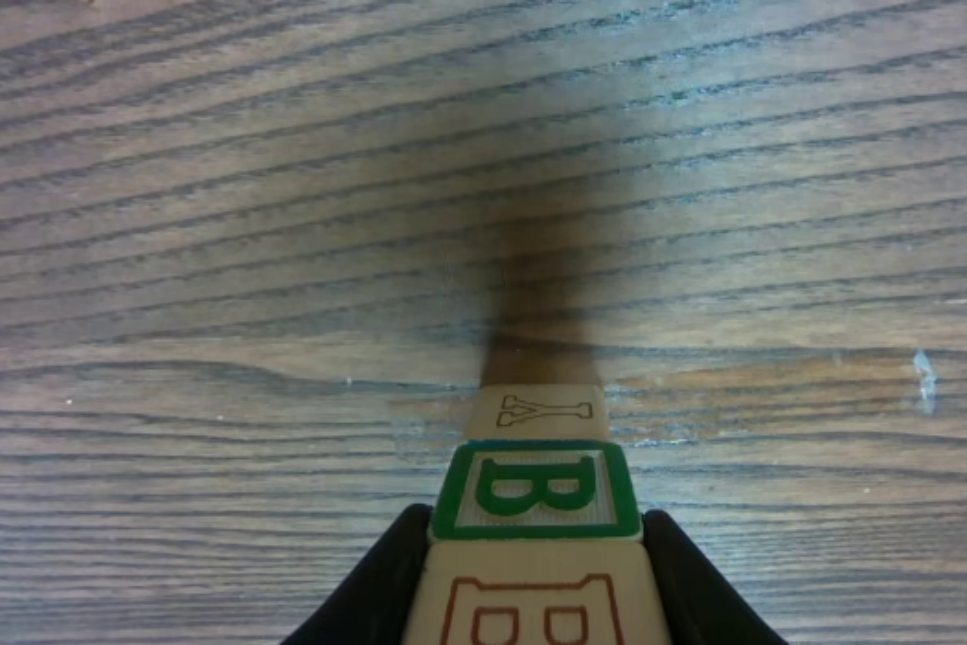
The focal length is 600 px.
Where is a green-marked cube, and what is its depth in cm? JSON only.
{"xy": [530, 489], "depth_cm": 9.2}
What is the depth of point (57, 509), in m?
0.15
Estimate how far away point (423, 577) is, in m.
0.07
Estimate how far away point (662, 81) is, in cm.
12.6
